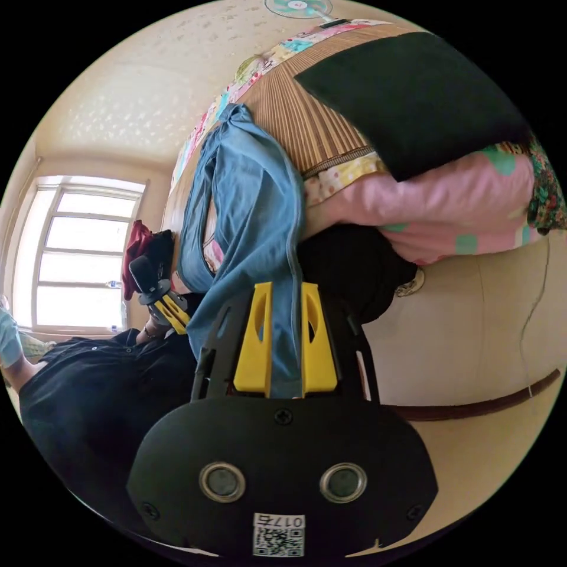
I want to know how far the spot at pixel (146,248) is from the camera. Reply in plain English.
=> Maybe 73.0 cm.
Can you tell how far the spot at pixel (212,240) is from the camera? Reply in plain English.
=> Roughly 47.8 cm.
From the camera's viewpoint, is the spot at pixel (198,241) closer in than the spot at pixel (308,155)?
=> no
